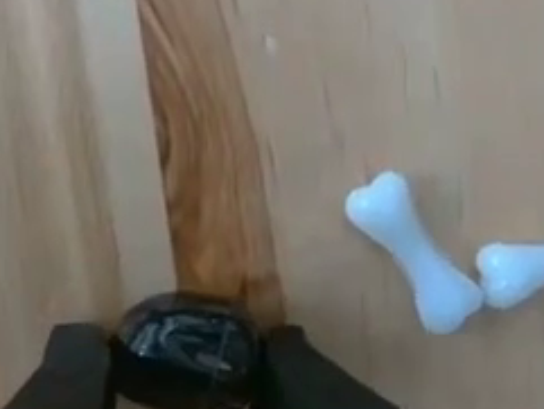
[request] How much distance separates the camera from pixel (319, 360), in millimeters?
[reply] Approximately 92 mm.
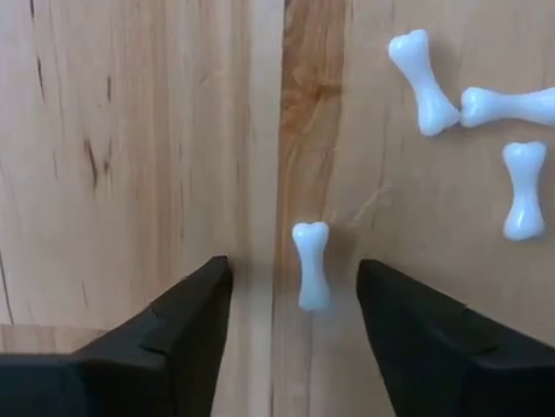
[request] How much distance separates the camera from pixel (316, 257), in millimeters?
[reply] Approximately 106 mm.
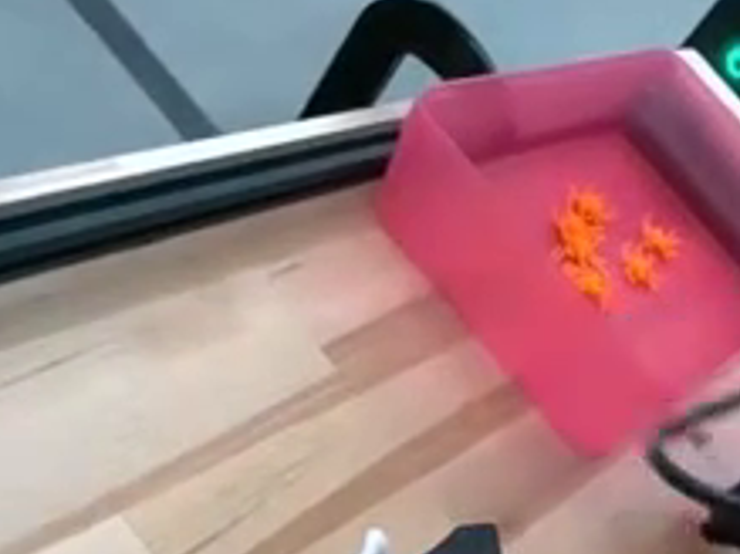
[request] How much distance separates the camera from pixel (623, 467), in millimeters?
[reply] Approximately 514 mm.
